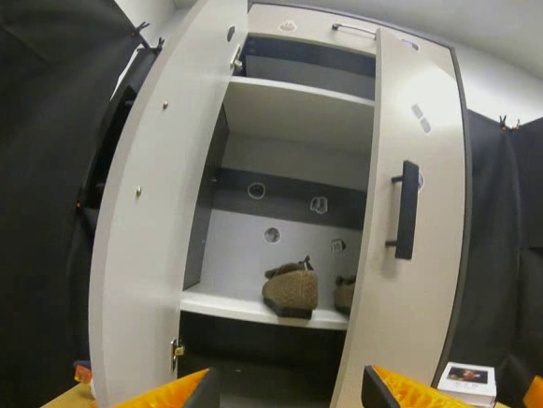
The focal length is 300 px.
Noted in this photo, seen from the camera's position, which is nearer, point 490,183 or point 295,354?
point 295,354

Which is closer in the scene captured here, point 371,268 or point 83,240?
point 371,268

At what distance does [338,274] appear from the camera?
2.332 feet

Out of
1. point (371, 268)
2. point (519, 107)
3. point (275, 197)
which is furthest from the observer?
point (519, 107)

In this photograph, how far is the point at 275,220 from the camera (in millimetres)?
733

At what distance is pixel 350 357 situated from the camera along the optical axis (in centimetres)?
32.0

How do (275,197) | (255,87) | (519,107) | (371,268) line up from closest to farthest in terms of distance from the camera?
(371,268) → (255,87) → (275,197) → (519,107)

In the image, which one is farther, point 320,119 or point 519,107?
point 519,107

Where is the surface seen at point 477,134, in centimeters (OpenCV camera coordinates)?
(84.2, -36.7, 101.3)

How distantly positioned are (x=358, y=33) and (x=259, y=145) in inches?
15.72

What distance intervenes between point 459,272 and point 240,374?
1.749ft

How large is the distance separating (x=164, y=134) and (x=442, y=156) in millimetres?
422

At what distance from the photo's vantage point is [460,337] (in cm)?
89.2

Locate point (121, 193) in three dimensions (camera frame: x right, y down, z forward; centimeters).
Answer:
(-11.6, -1.3, 21.0)

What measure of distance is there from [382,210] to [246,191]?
0.43 m

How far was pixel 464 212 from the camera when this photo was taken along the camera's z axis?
17.80 inches

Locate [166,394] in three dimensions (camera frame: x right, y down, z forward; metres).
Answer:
(-0.049, 0.091, 0.100)

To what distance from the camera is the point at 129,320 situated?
240 millimetres

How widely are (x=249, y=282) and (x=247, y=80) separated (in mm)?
519

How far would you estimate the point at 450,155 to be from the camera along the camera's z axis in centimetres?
45.1

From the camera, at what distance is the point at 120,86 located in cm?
106.8

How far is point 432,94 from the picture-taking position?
454 mm

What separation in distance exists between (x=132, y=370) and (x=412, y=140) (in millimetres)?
496
